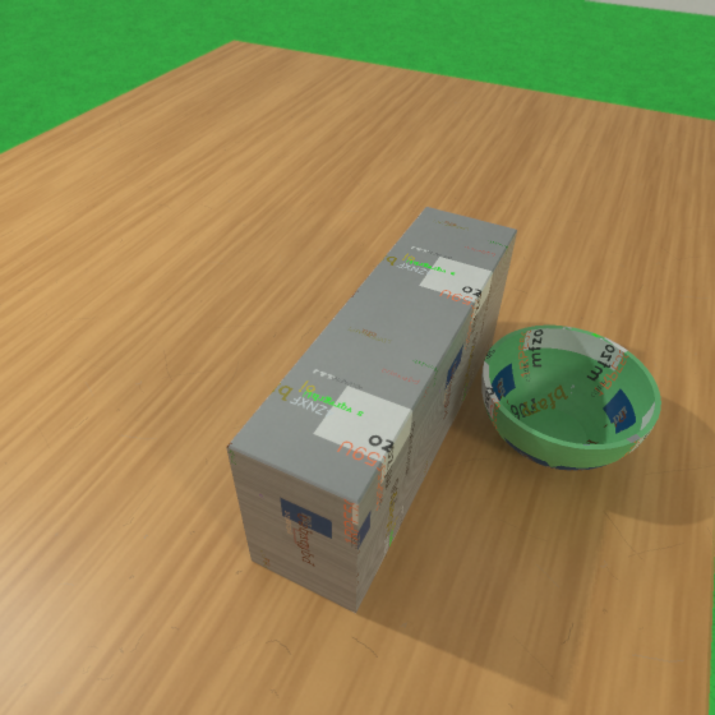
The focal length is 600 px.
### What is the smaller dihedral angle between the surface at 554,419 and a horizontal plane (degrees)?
0

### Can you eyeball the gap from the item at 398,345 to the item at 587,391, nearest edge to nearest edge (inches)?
0.3

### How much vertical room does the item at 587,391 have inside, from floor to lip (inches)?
1.6

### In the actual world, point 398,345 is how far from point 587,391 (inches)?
5.3

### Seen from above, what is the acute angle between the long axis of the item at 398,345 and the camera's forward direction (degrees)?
26

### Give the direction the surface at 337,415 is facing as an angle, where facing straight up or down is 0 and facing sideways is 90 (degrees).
0

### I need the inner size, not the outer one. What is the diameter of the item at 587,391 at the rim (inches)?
3.1

